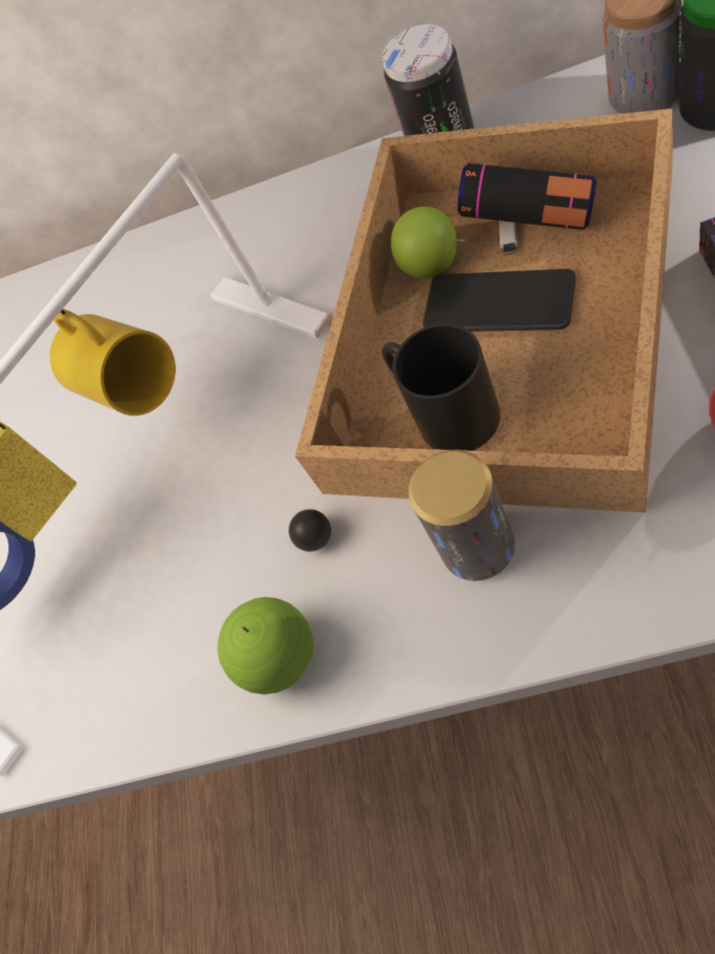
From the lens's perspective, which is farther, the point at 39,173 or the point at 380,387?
the point at 39,173

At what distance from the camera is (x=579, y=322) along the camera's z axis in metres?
0.85

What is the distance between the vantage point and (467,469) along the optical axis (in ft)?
2.21

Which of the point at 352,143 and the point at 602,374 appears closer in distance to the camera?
the point at 602,374

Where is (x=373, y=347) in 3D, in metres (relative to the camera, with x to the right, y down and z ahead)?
(0.017, -0.135, 0.913)

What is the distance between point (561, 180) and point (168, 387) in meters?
0.44

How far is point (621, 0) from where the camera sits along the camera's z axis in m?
0.87

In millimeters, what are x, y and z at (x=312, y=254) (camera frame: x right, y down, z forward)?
(-52, -258, 1011)

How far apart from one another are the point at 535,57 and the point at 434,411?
1.887 ft

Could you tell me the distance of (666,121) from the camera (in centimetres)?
84.2

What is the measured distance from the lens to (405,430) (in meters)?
0.85

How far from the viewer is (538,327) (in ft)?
2.80

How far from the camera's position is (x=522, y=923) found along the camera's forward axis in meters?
1.26

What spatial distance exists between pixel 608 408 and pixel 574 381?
44mm

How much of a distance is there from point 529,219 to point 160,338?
0.39m

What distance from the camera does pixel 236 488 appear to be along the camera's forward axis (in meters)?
0.89

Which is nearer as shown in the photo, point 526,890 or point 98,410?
point 98,410
